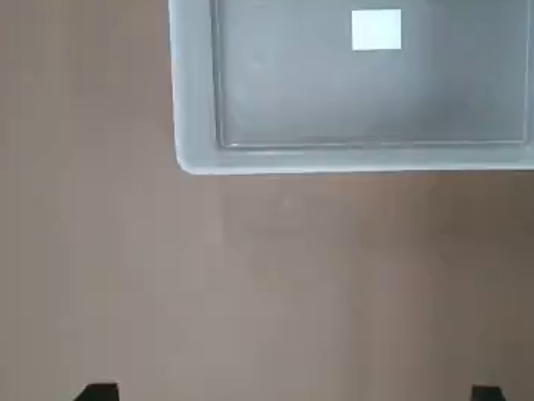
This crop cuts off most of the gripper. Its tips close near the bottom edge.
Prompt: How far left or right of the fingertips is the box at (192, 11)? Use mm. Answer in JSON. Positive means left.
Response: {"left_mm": 113}

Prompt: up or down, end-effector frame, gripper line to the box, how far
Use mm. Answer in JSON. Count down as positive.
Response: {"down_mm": -166}

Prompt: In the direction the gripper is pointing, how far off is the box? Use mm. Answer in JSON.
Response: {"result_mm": 360}

